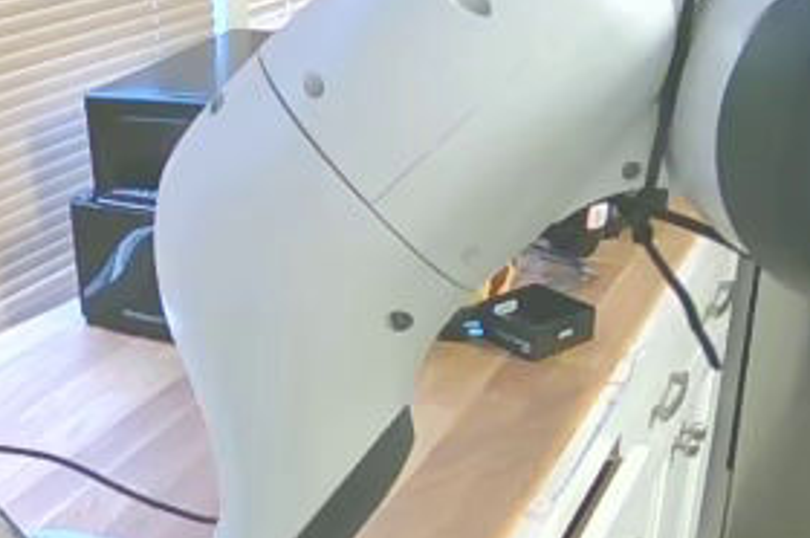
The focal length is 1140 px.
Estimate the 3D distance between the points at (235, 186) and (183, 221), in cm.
2.3
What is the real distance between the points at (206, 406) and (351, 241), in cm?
7.6
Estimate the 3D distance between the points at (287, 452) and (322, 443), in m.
0.012
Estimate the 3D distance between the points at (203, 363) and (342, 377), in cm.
4.5
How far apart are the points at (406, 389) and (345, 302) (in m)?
0.054
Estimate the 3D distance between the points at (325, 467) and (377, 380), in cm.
3.3
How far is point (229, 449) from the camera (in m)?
0.374
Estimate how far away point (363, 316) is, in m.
0.348
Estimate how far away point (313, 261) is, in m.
0.339
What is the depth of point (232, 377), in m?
0.363
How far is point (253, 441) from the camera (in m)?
0.370
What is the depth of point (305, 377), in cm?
35.7
